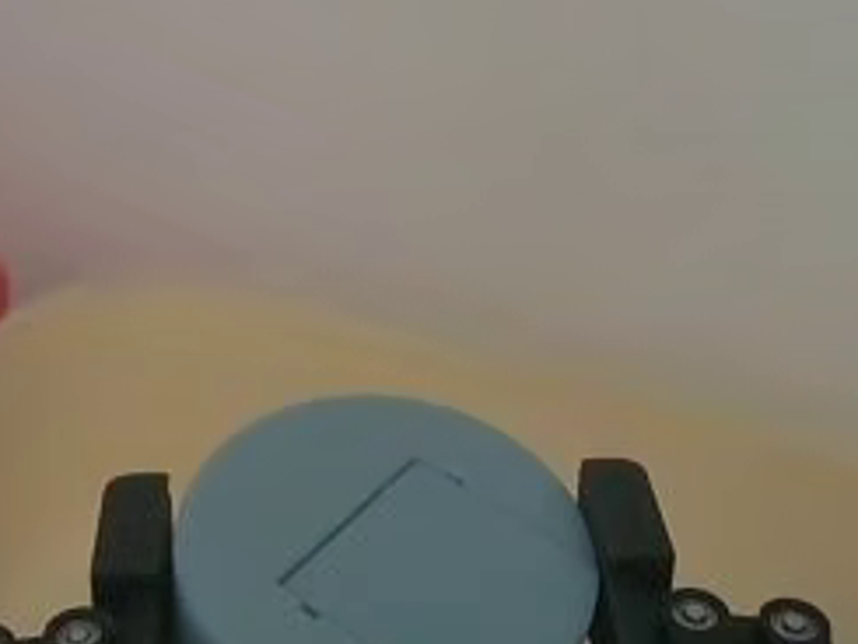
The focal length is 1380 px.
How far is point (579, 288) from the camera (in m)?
0.395
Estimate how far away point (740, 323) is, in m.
0.381
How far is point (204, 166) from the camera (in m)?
0.425
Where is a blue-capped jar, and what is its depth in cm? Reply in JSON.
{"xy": [383, 593], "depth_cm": 15.2}
